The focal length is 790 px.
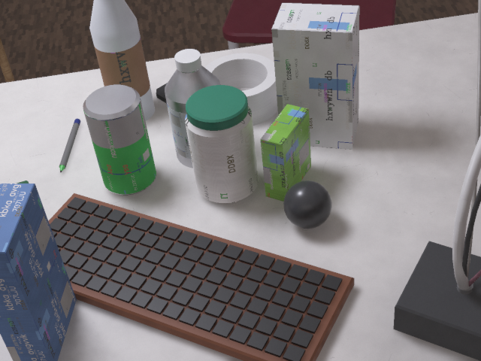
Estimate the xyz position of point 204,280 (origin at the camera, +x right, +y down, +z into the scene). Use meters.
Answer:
(-0.038, 0.105, 0.822)

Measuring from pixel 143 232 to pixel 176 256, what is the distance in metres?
0.06

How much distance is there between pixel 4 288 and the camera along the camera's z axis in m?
0.69

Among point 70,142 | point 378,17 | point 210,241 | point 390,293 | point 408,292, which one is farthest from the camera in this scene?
point 378,17

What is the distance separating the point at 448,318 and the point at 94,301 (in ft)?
1.17

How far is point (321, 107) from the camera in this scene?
0.95 metres

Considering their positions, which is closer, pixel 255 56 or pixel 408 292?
pixel 408 292

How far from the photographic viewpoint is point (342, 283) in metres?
0.80

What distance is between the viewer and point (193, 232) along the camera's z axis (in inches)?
34.54

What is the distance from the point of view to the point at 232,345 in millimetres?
757

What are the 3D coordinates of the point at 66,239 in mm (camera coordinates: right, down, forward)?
(-195, 66, 883)

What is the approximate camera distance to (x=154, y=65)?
1166 millimetres

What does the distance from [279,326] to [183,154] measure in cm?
29.3

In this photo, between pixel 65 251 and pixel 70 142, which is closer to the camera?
pixel 65 251

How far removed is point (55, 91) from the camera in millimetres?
1140

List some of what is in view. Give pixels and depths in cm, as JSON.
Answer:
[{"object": "jar", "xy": [222, 144], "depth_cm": 86.1}, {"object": "box", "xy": [319, 68], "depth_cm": 91.0}]

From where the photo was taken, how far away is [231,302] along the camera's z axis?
793mm

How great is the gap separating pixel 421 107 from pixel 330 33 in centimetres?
21.8
